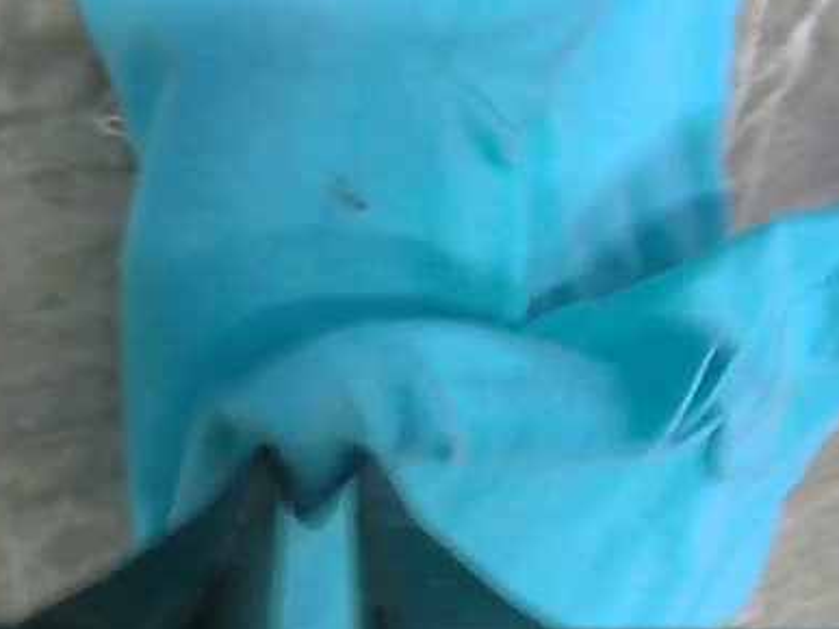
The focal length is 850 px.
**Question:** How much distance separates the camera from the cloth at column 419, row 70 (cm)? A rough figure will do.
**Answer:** 19

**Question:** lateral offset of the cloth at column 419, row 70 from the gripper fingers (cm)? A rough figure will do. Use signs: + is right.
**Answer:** 2

